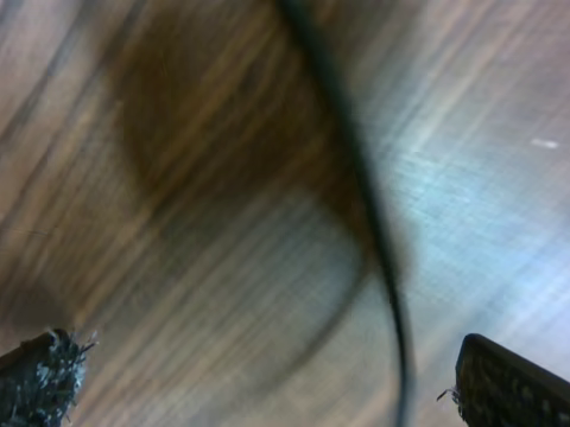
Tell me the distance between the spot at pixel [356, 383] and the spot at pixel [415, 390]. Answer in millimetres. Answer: Around 23 millimetres
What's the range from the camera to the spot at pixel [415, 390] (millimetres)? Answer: Around 136 millimetres
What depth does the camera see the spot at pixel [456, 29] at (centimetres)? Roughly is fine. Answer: Around 8 centimetres
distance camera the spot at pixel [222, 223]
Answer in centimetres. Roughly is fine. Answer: Around 9 centimetres
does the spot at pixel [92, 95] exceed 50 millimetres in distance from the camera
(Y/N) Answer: Y
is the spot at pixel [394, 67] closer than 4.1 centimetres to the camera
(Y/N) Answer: N
